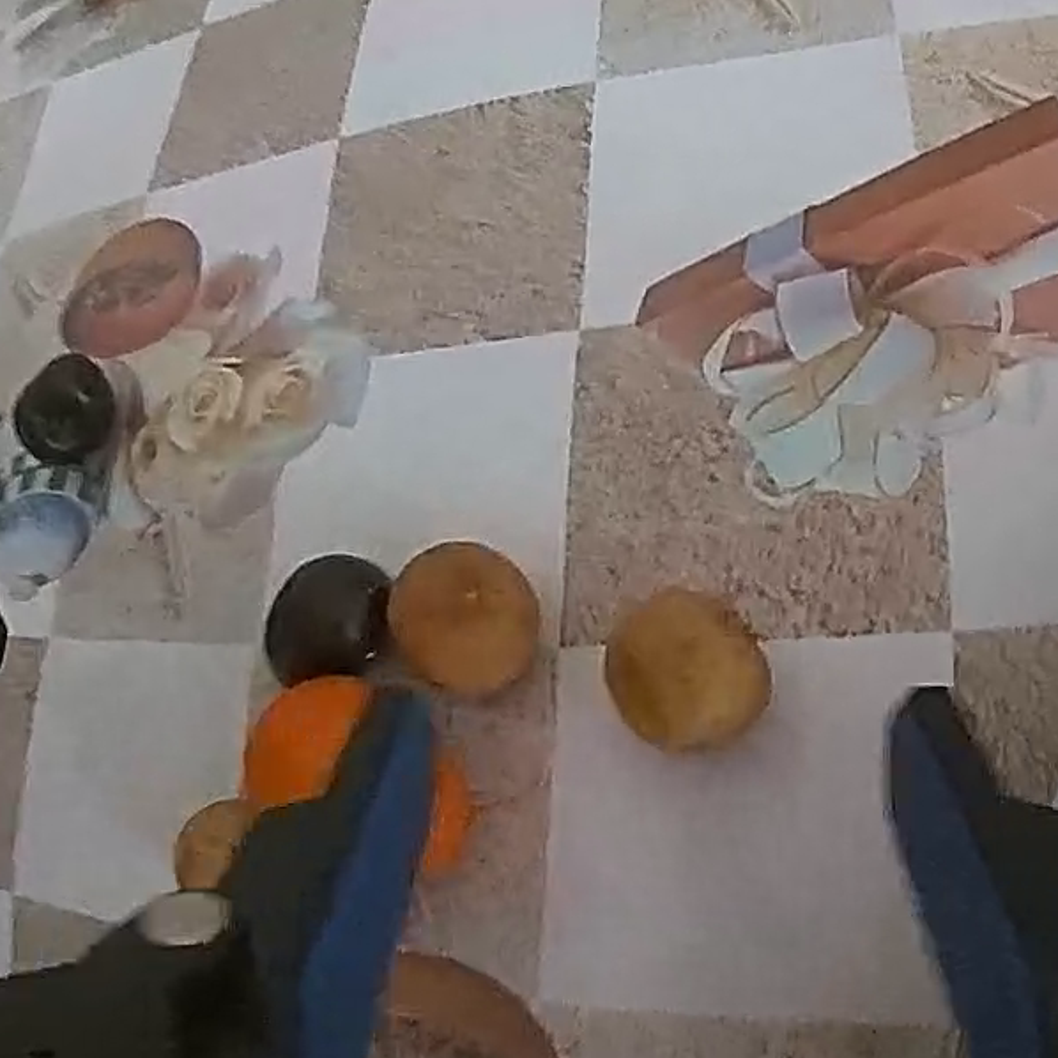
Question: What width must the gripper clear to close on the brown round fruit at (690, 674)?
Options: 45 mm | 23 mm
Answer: 23 mm

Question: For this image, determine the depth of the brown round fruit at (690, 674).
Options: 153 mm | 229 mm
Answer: 153 mm

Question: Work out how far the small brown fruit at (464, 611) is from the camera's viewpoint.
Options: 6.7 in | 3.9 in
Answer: 6.7 in

